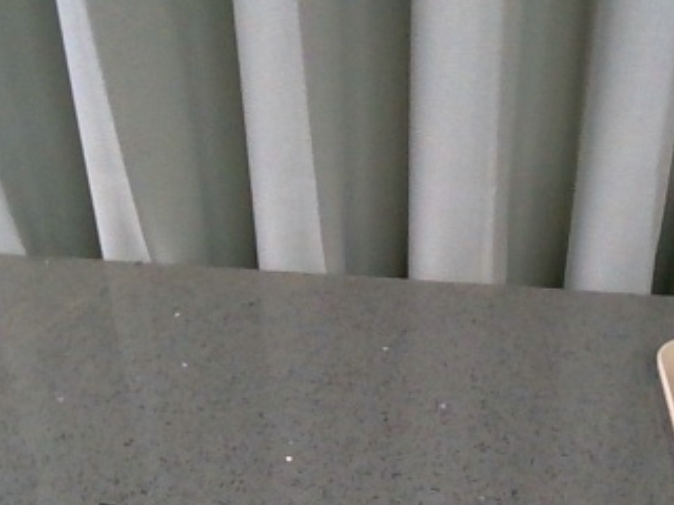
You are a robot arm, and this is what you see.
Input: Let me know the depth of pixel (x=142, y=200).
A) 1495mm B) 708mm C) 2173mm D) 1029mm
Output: B)
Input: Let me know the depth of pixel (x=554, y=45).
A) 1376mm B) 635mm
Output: B)
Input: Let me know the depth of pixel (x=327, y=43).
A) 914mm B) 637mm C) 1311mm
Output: B)
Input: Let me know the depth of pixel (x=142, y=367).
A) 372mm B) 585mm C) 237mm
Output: B)
